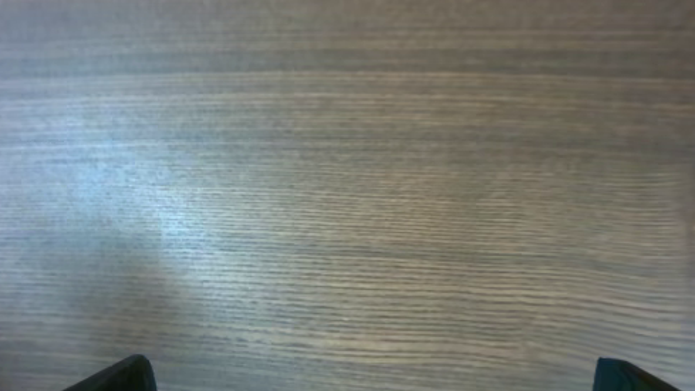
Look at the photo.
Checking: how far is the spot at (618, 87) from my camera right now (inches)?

9.0 inches.

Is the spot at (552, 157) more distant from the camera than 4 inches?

Yes.

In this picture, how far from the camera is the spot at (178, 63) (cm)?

27.5 centimeters.

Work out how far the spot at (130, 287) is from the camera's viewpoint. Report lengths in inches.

9.9 inches.

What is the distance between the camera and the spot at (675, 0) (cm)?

23.2 centimeters.

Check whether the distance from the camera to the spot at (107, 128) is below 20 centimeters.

No.

